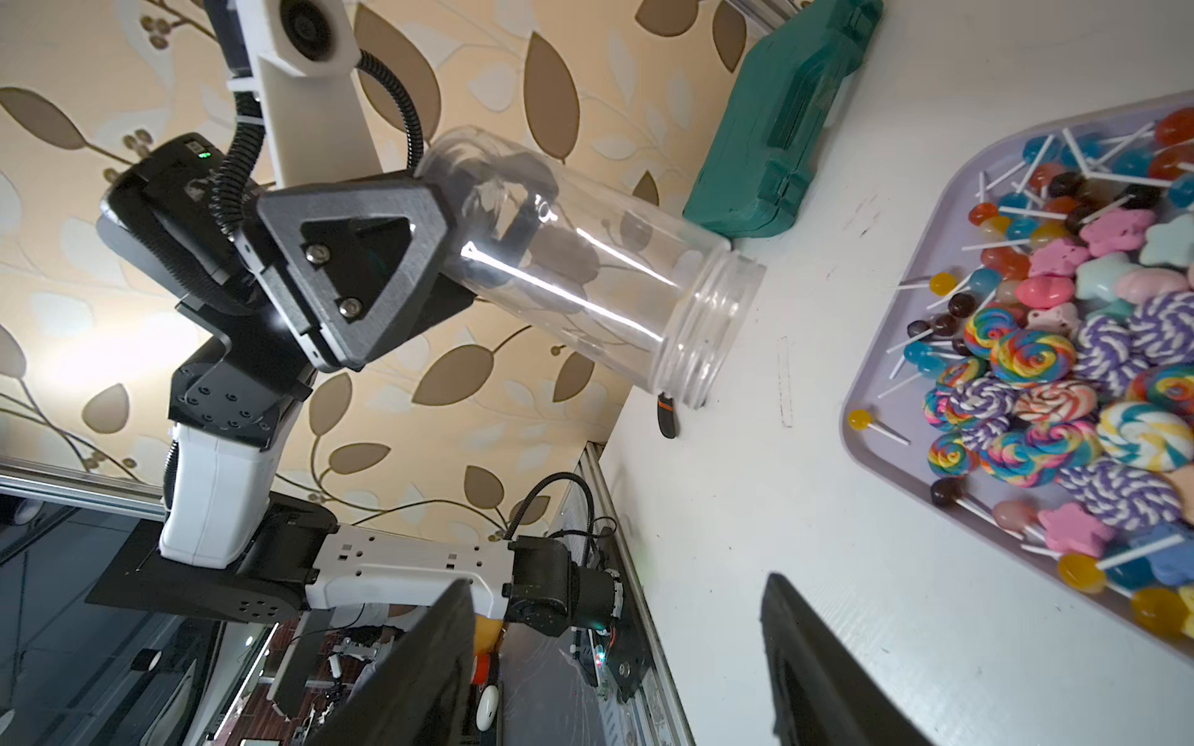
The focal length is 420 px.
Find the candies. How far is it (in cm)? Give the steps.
Pixel: (1064, 362)
Edges: (1032, 331), (1032, 384)
Span in pixels = 384 - 331 = 53 px
True span ~ 2.6 cm
Depth = focal length * true span / span in pixels = 420 * 2.6 / 53 = 20.6 cm
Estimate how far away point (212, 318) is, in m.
0.253
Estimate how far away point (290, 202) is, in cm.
16.8
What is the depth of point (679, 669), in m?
0.398
